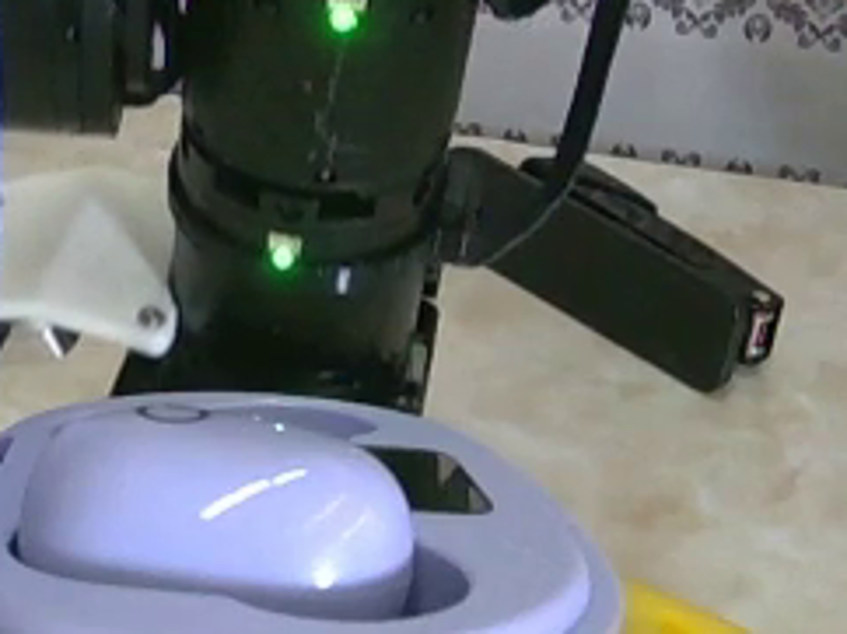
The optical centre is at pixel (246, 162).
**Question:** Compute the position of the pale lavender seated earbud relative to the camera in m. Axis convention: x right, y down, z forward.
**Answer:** -0.002, 0.020, 0.079

